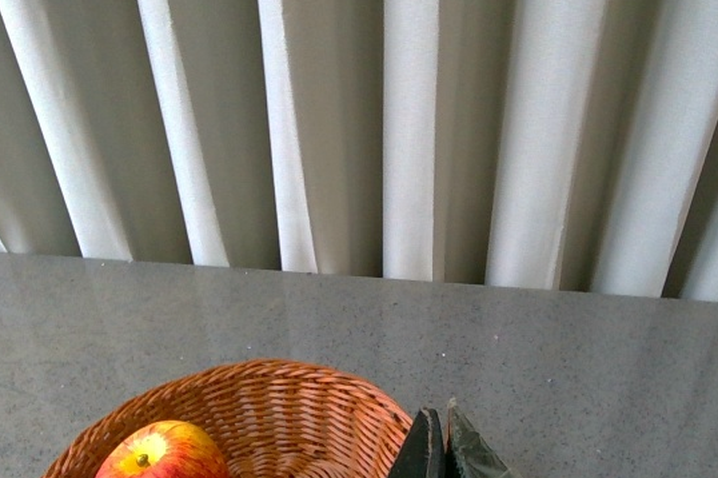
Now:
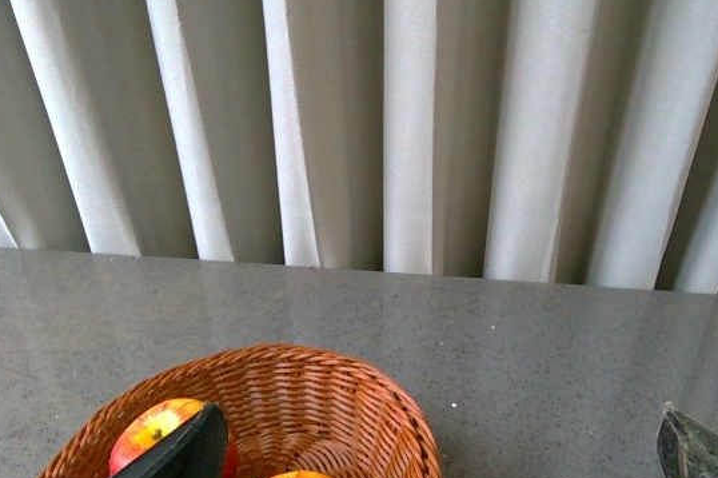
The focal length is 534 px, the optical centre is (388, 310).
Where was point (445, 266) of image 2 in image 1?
[446, 272]
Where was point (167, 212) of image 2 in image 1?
[160, 216]
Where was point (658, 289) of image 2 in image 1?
[665, 296]
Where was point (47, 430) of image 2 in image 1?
[31, 448]
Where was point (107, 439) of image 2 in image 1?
[91, 463]
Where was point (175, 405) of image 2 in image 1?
[163, 428]
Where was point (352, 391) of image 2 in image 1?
[350, 410]
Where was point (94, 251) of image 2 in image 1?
[85, 256]
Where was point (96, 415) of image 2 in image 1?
[80, 438]
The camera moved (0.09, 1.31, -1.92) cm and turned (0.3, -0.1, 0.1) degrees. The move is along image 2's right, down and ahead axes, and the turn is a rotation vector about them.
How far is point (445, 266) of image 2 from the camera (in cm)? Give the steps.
Same point in image 1: (446, 272)
Lens distortion: small
Corrected for the turn = (446, 272) rotated by (-0.3, 0.1, -0.1) degrees = (447, 275)
Shift in y = 275 - 266 = 9 px, too small to triangulate
Depth ~ 68.3 cm
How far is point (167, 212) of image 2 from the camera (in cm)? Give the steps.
Same point in image 1: (160, 216)
Lens distortion: small
Corrected for the turn = (160, 216) rotated by (-0.3, 0.1, -0.1) degrees = (161, 219)
Shift in y = 219 - 212 = 7 px, too small to triangulate
Depth ~ 72.4 cm
